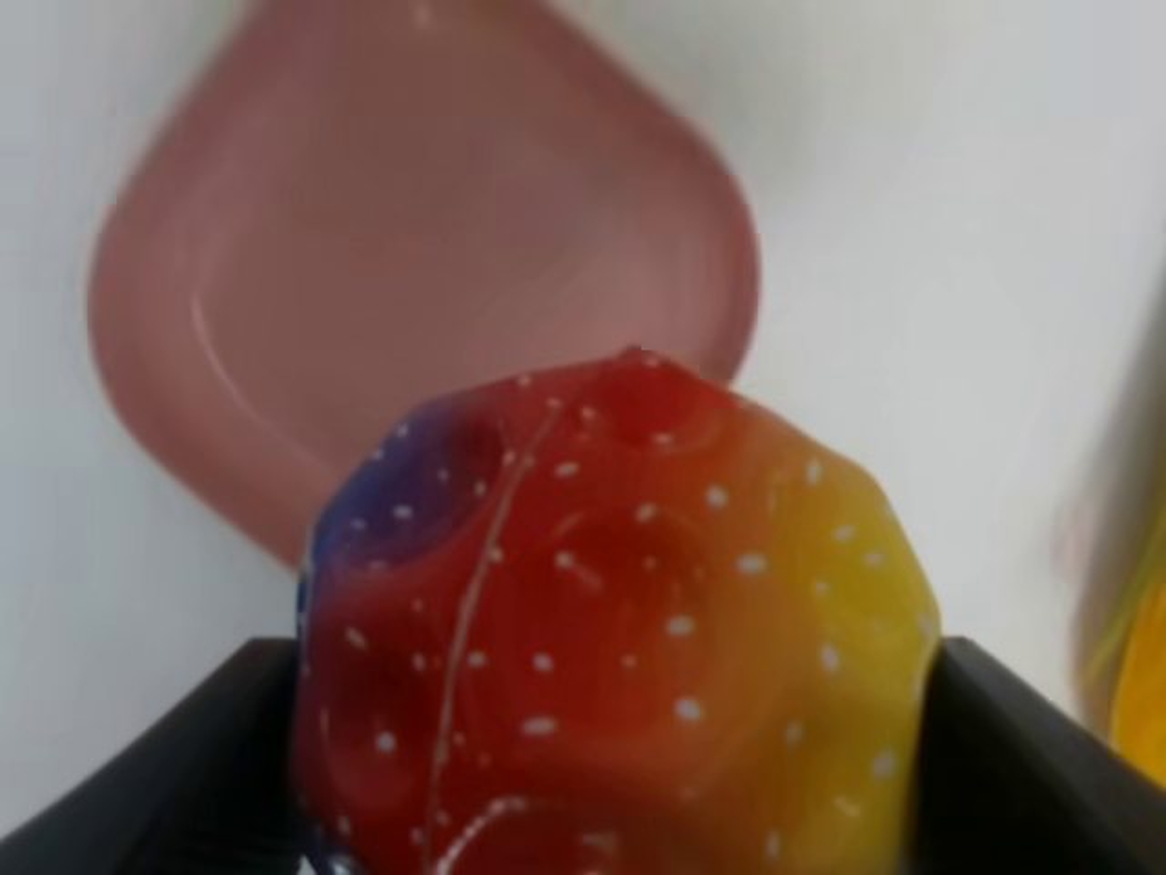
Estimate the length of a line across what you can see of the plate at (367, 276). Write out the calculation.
Physical size ≈ 13.9 cm
Edge pixels: (98, 360), (672, 114)
Size in the image = sqrt((672 - 98)^2 + (360 - 114)^2) = 624 px
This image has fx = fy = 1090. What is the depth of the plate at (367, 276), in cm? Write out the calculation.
Distance from the camera = focal length * physical size / size in the image = 1090 * 13.9 / 624 = 24.3 cm
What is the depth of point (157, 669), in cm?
25.2
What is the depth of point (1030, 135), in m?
0.217
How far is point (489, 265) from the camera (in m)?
0.237
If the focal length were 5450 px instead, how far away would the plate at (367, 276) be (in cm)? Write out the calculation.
Distance from the camera = focal length * physical size / size in the image = 5450 * 13.9 / 624 = 121.4 cm
